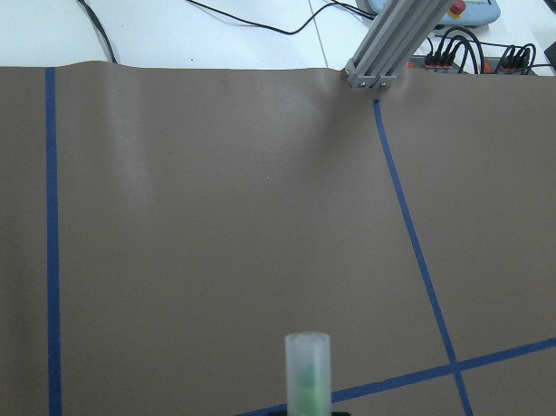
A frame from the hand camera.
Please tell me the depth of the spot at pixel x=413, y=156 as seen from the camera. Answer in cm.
56.4 cm

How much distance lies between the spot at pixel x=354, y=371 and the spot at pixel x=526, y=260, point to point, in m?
0.289 m

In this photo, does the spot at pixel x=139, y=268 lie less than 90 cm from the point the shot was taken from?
yes

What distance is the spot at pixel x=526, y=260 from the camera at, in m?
0.550 m

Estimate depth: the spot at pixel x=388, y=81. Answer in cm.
57.8 cm

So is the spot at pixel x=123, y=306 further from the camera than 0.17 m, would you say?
yes

